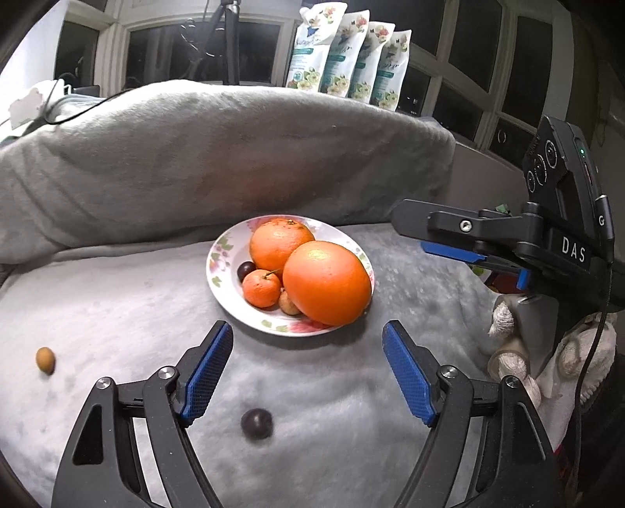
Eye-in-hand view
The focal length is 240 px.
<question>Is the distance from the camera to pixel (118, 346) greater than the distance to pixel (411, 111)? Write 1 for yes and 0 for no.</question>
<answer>0</answer>
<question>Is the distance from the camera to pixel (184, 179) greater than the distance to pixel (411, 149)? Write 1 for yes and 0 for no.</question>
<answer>0</answer>
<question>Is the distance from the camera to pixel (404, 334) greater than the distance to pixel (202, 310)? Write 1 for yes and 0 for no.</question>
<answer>0</answer>
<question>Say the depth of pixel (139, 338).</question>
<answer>About 17.9cm</answer>
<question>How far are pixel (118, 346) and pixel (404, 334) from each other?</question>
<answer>About 24.0cm</answer>
